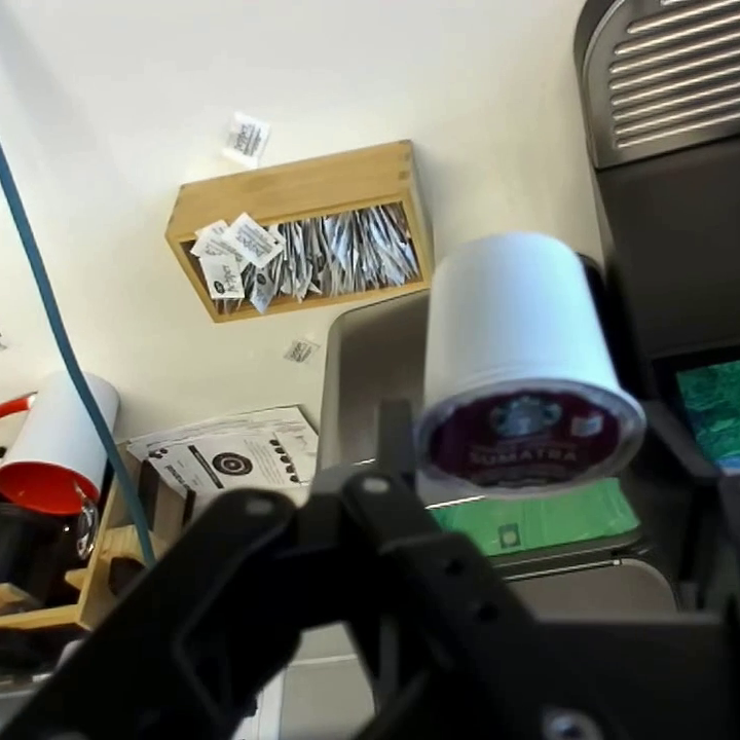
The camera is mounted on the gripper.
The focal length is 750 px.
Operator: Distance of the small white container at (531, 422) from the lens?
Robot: 0.153 metres
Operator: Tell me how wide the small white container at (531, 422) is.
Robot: 0.038 metres
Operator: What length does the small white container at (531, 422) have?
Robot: 0.060 metres
